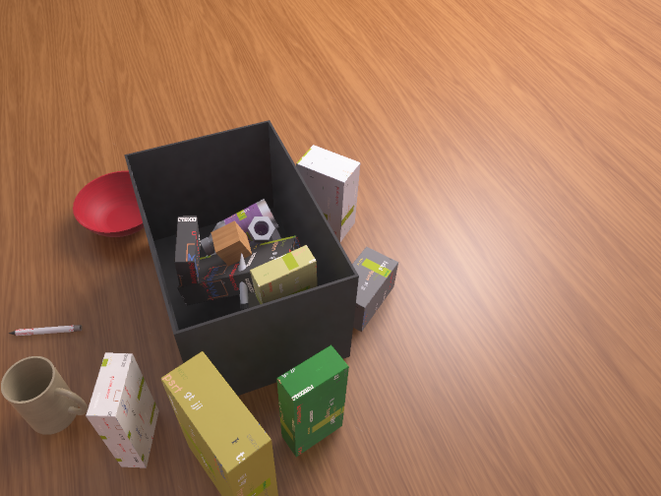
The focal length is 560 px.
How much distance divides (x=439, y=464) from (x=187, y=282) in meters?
0.463

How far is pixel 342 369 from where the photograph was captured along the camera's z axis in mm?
723

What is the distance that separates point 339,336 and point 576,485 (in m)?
0.396

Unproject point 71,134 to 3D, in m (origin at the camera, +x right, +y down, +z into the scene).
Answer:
(-0.619, -0.271, 1.310)

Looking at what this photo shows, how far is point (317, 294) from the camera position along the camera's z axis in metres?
0.773

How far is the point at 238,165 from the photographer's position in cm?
104.6

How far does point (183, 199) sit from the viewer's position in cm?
105.0

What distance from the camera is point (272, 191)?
1128mm

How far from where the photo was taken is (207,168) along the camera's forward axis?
3.350ft

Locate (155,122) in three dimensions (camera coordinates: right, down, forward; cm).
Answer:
(-42.5, -30.5, 134.7)

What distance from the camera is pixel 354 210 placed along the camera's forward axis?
1110mm

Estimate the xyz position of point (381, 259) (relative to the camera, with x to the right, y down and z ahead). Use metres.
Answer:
(0.088, 0.020, 0.992)

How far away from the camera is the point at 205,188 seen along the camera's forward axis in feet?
3.454

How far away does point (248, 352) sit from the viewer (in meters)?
0.811

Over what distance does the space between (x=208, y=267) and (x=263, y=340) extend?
0.597ft

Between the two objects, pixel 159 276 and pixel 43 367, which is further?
pixel 43 367

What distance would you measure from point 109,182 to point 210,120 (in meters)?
0.321

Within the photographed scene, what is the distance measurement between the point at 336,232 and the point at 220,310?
0.888 feet

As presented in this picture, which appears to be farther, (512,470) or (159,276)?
(512,470)

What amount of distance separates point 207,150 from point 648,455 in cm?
84.9
